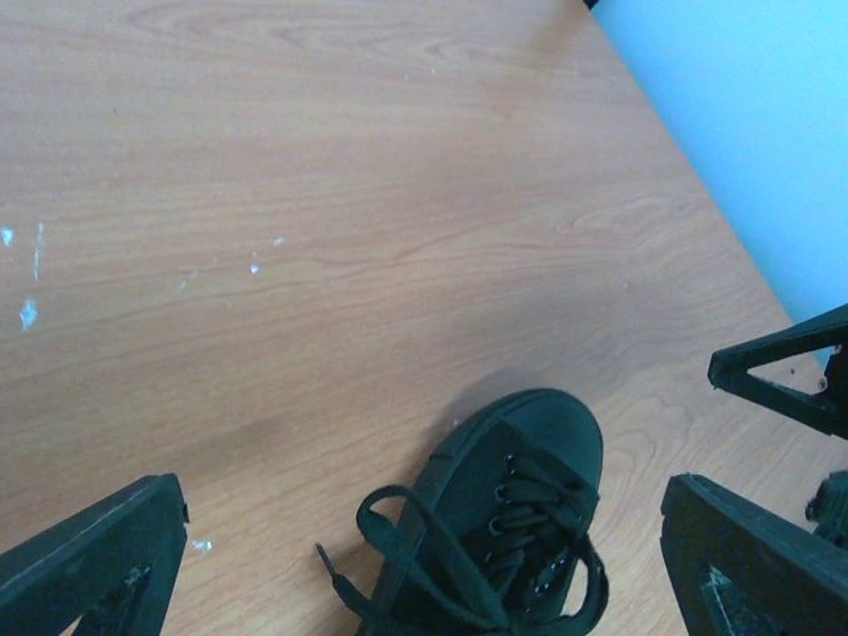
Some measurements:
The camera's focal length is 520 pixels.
> How would you describe where the shoe near (x=484, y=549) is, relative to the fingers, on all three gripper axes?
The fingertips need to go 29 millimeters to the right, 124 millimeters down and 100 millimeters forward.
